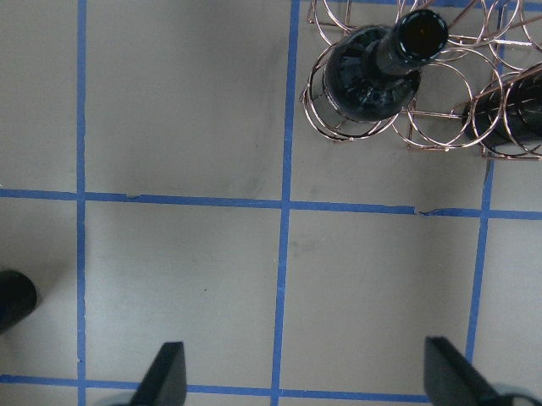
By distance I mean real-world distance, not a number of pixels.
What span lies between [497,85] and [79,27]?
1.584ft

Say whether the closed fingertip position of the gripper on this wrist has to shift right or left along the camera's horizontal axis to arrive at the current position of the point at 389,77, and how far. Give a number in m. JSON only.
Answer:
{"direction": "right", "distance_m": 0.064}

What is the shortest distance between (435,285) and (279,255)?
7.64 inches

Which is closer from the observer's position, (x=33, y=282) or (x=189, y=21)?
(x=189, y=21)

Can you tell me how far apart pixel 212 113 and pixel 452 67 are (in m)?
0.272

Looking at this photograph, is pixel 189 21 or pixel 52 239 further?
pixel 52 239

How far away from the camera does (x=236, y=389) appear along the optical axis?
0.495 m

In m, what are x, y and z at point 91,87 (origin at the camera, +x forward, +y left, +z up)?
(0.455, 0.215, 0.132)

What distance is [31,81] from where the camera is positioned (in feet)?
1.490

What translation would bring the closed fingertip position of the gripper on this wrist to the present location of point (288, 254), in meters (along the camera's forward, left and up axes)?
(0.315, -0.004, -0.005)

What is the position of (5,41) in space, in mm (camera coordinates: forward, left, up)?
(449, 313, 185)

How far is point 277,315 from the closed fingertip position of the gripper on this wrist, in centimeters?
33.4

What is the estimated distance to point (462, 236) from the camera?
47.1 cm

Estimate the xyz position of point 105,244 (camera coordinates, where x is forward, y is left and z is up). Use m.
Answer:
(0.475, 0.207, -0.054)

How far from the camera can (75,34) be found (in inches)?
17.63

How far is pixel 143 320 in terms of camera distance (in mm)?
486

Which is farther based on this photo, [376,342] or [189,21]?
[376,342]

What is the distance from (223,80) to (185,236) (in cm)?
18.9

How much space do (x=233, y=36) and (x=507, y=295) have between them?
0.452m

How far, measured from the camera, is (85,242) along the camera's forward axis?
47.5cm

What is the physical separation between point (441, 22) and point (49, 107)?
43.5 cm

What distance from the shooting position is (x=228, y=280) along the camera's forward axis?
479 mm

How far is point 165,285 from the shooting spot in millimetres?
481

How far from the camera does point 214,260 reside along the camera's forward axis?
477mm

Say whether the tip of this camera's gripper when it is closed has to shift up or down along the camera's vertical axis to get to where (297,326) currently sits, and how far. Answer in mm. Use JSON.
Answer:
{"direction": "down", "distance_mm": 97}
